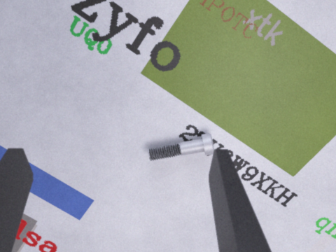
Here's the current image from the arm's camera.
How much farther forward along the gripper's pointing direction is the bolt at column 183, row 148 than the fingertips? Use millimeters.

84 millimeters

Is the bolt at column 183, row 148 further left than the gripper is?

no

